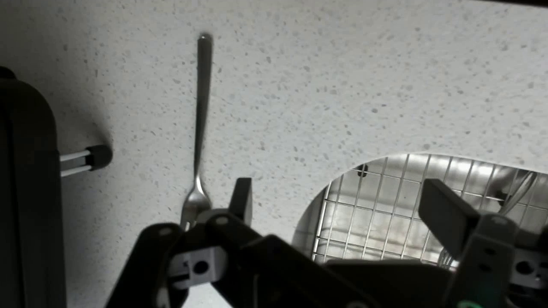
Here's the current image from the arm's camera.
Input: How much farther from the camera is the point at (328, 195) than the point at (109, 65)? Report lengths in centimetres.
Output: About 20.9 cm.
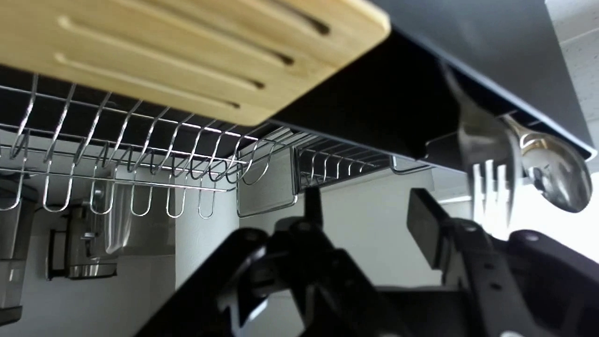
Input: How much farther from the camera is the point at (153, 278) than the point at (337, 192)? Report lengths in centimetres.
Output: About 58.7 cm.
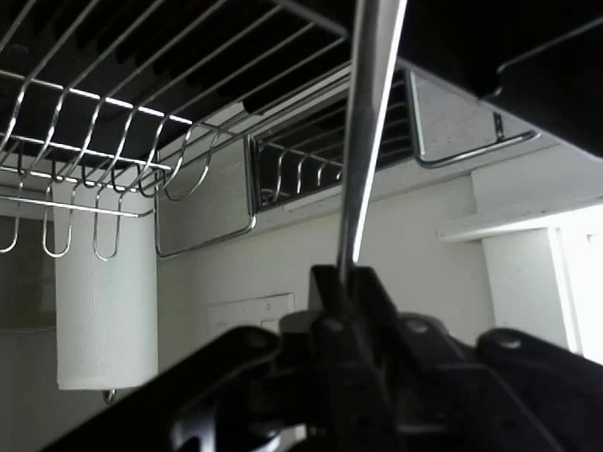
Input: How much farther from the camera is the point at (148, 69) than the point at (503, 447)? Report lengths in centimetres.
Output: About 25.2 cm.
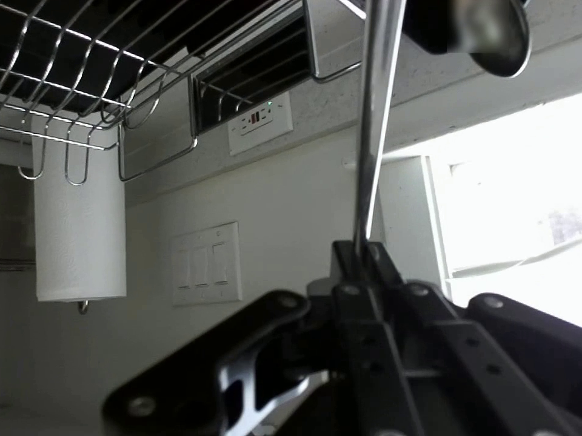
Input: How much farther from the camera is the point at (39, 204) than the point at (373, 255)? Report lengths in centimetres.
Output: About 42.3 cm.
